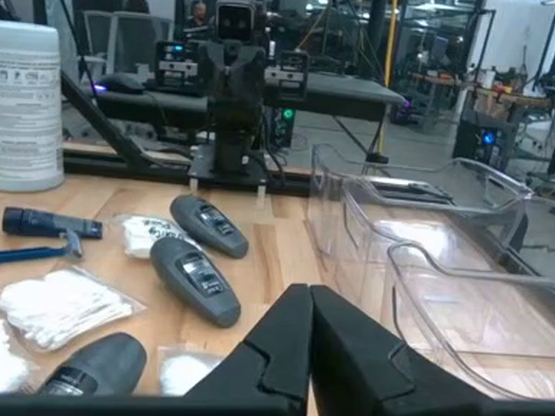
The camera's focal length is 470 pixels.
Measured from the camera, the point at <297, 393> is 6.0 cm away.
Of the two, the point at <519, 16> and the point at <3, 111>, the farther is the point at <519, 16>.
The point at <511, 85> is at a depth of 509.3 cm.
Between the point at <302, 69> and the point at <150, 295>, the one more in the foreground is the point at <150, 295>.
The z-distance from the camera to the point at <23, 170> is 61.3 cm.
